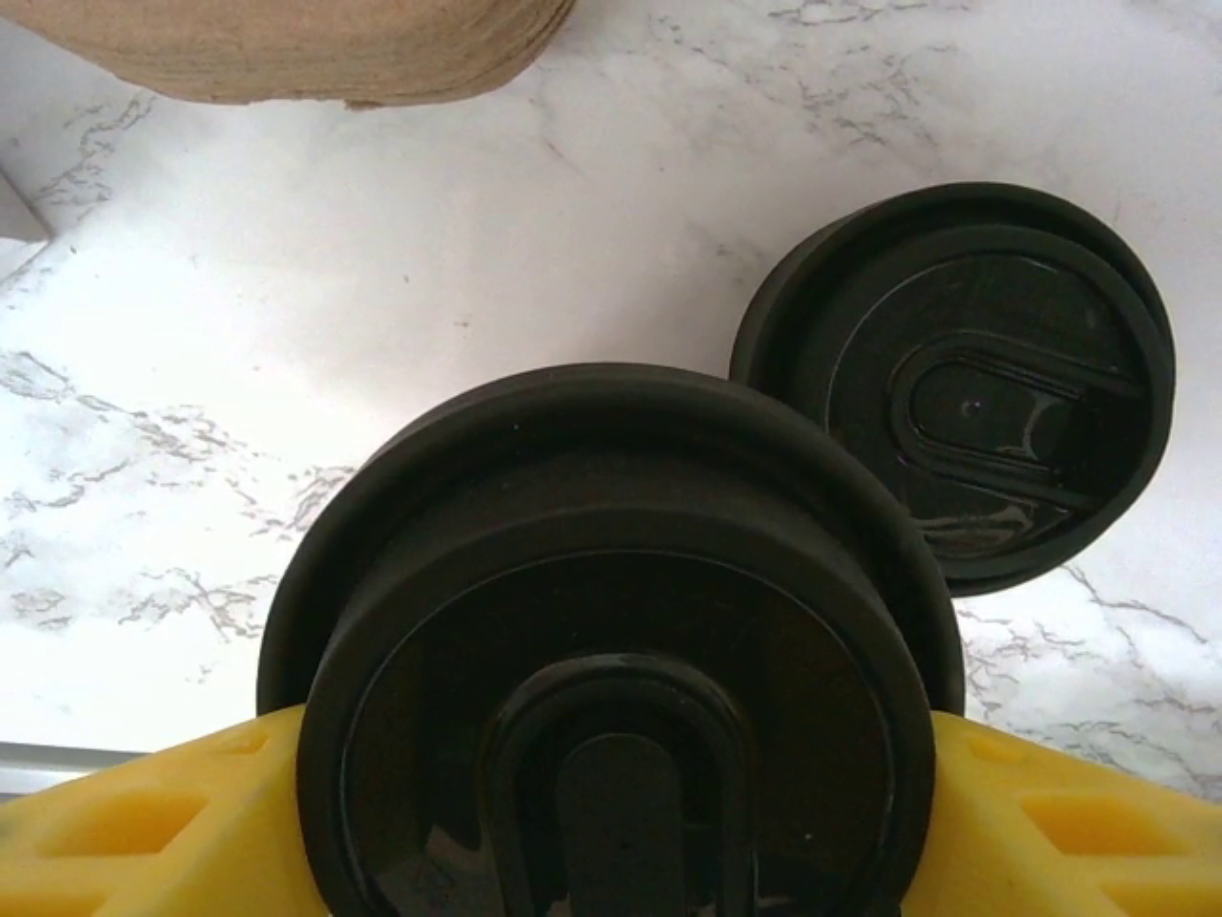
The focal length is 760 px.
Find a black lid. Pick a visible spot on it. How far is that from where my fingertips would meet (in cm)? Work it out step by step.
Where the fingertips would meet: pixel (614, 750), depth ≈ 9.3 cm
Black lid: pixel (969, 333), depth ≈ 14.8 cm
Forward = object depth - fingertip depth = 14.8 - 9.3 = 5.5 cm
Right of the fingertips ≈ 7.0 cm
Down from the fingertips ≈ -6.1 cm
Total distance = √(forward² + right² + down²) = √(5.5² + 7.0² + (-6.1)²) = 10.8 cm
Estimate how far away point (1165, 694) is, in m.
0.217
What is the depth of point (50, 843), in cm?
6.5
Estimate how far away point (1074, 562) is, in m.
0.207
